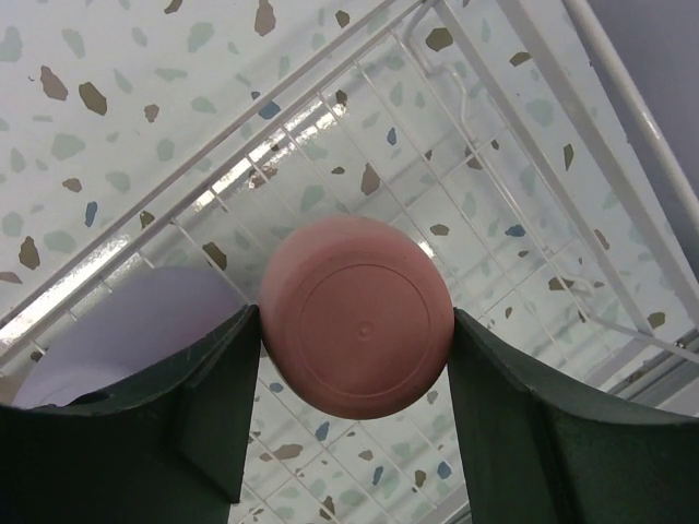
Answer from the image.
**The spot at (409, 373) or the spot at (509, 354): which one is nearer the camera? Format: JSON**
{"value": "spot at (509, 354)"}

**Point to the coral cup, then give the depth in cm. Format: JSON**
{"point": [355, 331], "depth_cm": 12.2}

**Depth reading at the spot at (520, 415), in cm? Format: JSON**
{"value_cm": 7.5}

